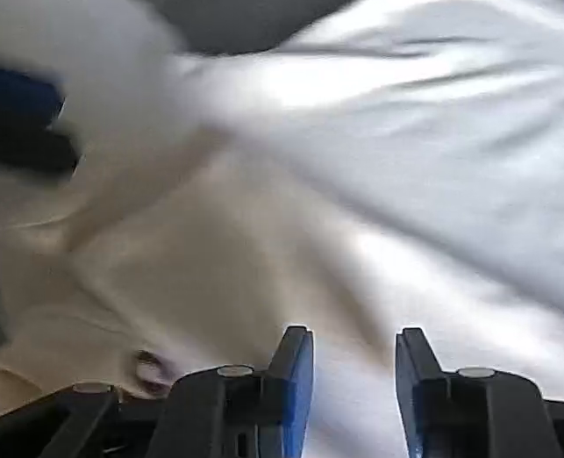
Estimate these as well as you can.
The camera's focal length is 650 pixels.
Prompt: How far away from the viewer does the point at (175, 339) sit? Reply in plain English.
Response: Around 0.181 meters.

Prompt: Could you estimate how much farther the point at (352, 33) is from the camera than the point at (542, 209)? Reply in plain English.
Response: The gap is 0.081 meters.

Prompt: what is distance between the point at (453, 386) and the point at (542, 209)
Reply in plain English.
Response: Close to 0.145 meters.

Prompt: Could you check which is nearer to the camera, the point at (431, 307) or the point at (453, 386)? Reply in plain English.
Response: The point at (453, 386), by the look of it.

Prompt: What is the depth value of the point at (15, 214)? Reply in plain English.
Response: Approximately 0.206 meters.

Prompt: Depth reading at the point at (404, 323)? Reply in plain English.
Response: Somewhere near 0.188 meters.

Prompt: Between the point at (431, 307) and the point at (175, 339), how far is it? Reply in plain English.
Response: It's about 0.076 meters.

